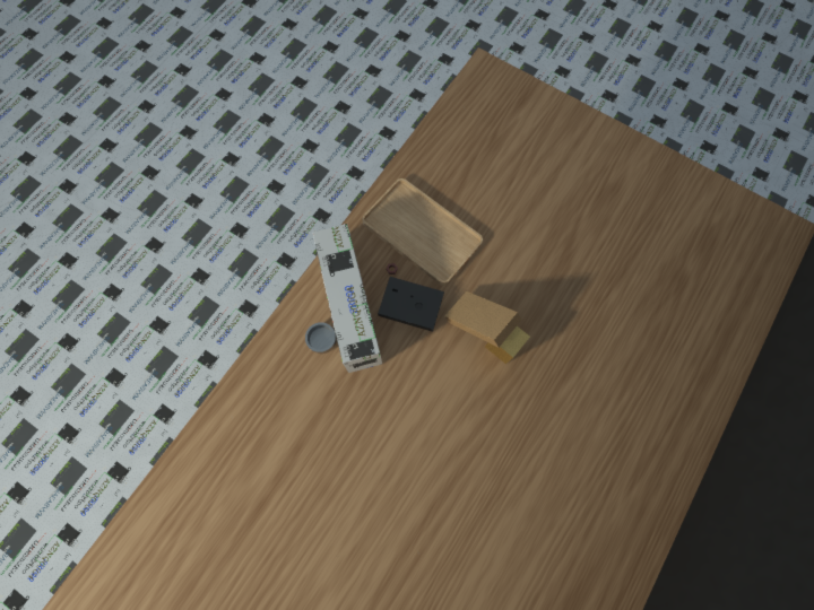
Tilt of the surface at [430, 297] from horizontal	0 deg
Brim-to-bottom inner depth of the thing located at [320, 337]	2.0 centimetres
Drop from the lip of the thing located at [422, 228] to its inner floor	1.3 centimetres
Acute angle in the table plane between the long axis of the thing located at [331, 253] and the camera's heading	17 deg
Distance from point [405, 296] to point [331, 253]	16.2 centimetres
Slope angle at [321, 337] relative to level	0 deg
